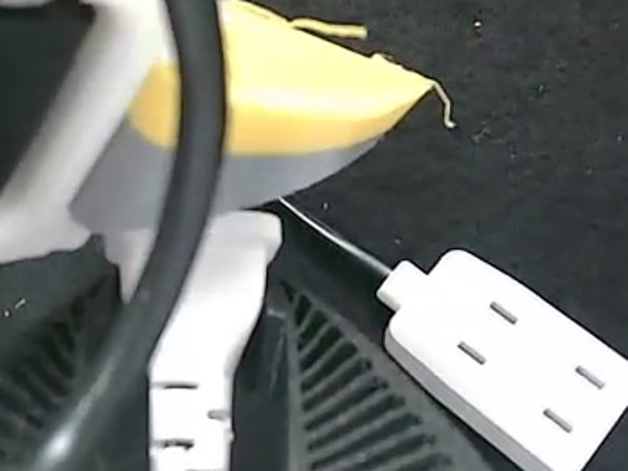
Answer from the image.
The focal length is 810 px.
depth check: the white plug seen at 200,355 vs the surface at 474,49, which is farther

The surface at 474,49 is the farther one.

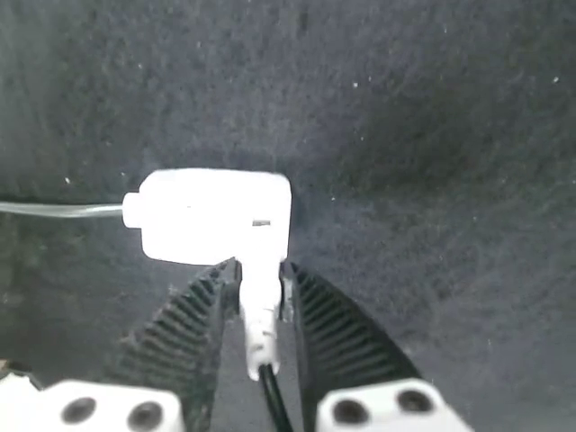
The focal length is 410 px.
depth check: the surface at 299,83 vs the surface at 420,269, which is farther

The surface at 420,269 is the farther one.

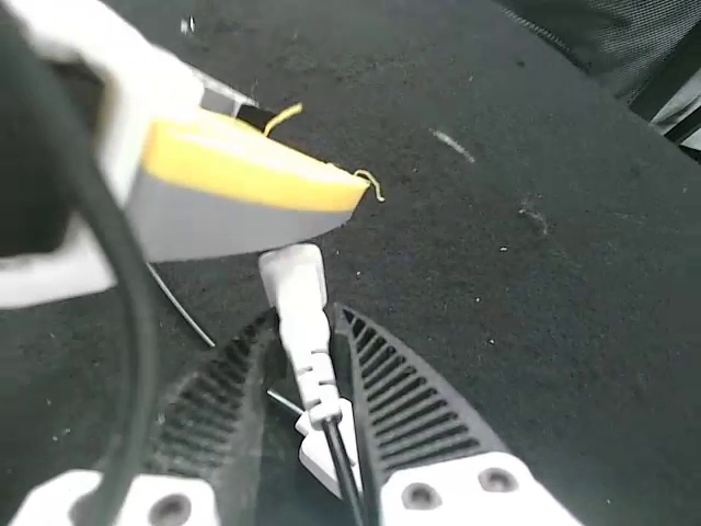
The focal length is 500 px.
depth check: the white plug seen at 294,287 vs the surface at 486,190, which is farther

The surface at 486,190 is the farther one.

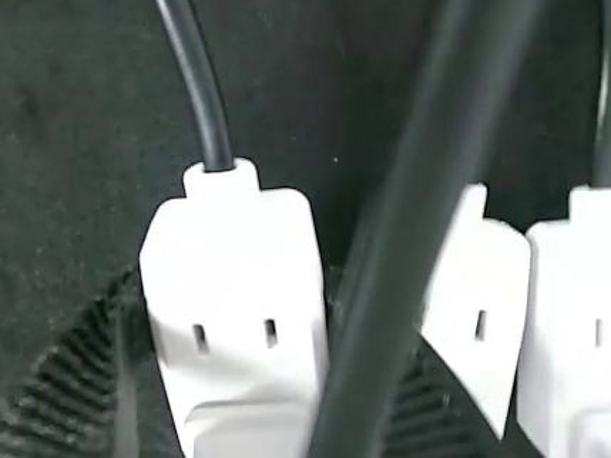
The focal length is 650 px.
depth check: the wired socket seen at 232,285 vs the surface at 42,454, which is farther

The wired socket seen at 232,285 is the farther one.

